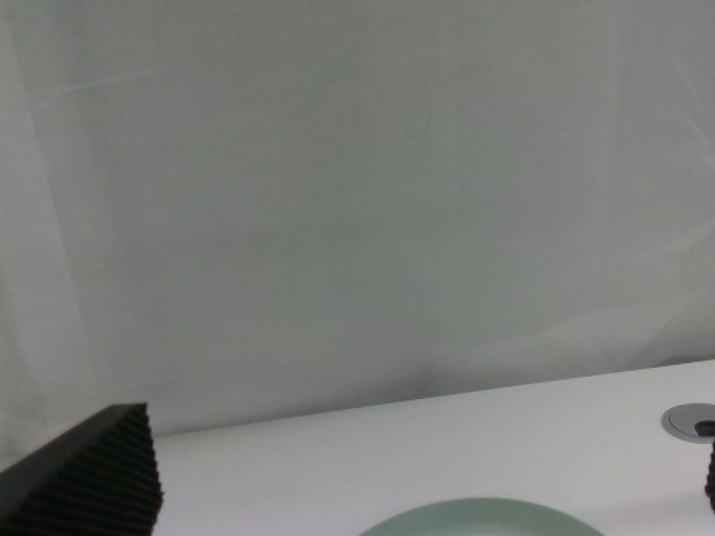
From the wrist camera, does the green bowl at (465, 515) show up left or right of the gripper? Right.
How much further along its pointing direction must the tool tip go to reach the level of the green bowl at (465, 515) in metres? 0.243 m.
